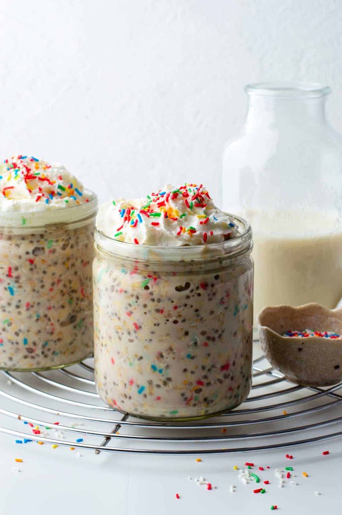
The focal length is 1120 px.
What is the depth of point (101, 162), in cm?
96.7
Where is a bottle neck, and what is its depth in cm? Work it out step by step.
Pixel: (285, 111)
Endpoints: (248, 112), (324, 110)
Span in pixels = √((324 − 248)² + (112 − 110)²) = 76 px
True span ≈ 5.1 cm
Depth = focal length × true span ÷ span in pixels = 1120 × 5.1 ÷ 76 = 75.2 cm
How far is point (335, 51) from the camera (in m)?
0.886
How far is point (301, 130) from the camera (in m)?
0.756
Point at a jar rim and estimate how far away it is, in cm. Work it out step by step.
Pixel: (179, 250)
Endpoints: (101, 247), (250, 241)
Span in pixels = √((250 − 101)² + (247 − 241)²) = 149 px
True span ≈ 8.0 cm
Depth = focal length × true span ÷ span in pixels = 1120 × 8.0 ÷ 149 = 60.1 cm
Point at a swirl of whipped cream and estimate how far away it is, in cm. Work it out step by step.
Pixel: (167, 218)
Endpoints: (97, 218), (232, 219)
Span in pixels = √((232 − 97)² + (219 − 218)²) = 135 px
True span ≈ 7.3 cm
Depth = focal length × true span ÷ span in pixels = 1120 × 7.3 ÷ 135 = 60.6 cm
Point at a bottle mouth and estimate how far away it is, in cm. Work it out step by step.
Pixel: (288, 90)
Endpoints: (245, 89), (330, 90)
Span in pixels = √((330 − 245)² + (90 − 89)²) = 85 px
True span ≈ 5.7 cm
Depth = focal length × true span ÷ span in pixels = 1120 × 5.7 ÷ 85 = 75.1 cm
